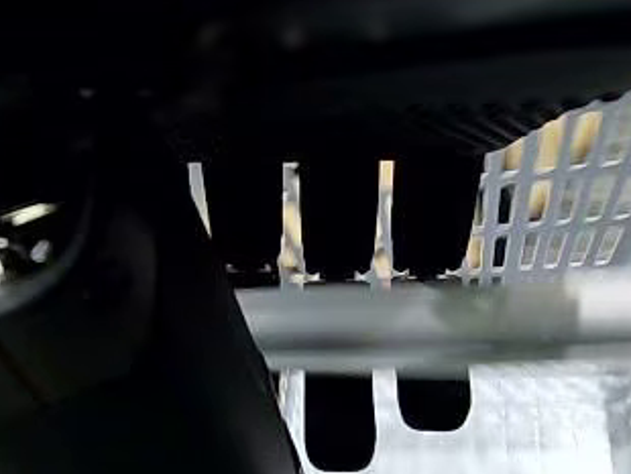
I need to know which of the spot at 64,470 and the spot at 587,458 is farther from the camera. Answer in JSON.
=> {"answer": "spot at 587,458"}
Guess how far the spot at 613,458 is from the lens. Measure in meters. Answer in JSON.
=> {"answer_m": 0.356}
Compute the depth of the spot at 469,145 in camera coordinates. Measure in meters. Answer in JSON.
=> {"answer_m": 0.086}
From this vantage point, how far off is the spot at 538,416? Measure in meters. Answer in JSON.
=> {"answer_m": 0.382}
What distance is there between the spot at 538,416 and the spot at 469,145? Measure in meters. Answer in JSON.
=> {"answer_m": 0.343}
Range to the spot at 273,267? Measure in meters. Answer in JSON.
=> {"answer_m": 0.129}
